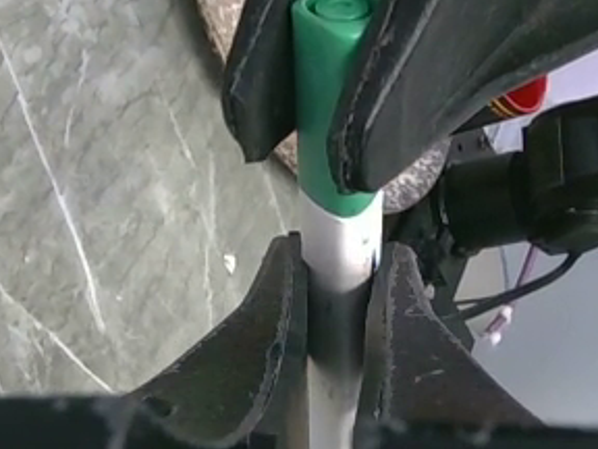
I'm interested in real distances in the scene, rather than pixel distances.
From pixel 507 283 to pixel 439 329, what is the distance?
0.54m

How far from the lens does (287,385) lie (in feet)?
0.28

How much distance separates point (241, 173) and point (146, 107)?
0.07 m

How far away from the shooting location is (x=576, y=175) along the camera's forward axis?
469mm

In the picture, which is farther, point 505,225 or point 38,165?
point 505,225

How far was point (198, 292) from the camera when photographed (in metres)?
0.39

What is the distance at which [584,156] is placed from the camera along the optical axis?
46.8 cm

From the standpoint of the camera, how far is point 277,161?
1.471ft

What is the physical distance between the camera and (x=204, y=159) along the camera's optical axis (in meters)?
0.41

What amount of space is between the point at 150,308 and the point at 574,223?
0.26 m

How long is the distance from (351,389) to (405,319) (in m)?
0.02

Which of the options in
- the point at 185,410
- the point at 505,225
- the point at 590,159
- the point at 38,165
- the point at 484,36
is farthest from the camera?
the point at 505,225

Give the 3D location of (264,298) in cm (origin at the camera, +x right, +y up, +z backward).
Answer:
(-0.4, -1.0, -11.1)

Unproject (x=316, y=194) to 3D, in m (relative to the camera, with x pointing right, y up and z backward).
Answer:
(0.003, 0.004, -0.114)

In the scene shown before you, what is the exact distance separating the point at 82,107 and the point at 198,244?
8.4cm

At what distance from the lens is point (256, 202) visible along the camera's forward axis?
1.410 feet

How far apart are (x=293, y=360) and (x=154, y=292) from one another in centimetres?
28.2

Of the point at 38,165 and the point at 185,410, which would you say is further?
the point at 38,165

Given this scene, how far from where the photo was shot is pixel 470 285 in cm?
58.8

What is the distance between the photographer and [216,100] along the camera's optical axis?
0.42 meters

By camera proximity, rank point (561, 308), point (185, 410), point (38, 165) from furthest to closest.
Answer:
1. point (561, 308)
2. point (38, 165)
3. point (185, 410)

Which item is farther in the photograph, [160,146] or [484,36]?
[160,146]

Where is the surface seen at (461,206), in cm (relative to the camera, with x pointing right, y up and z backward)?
(10.9, 1.2, -53.8)
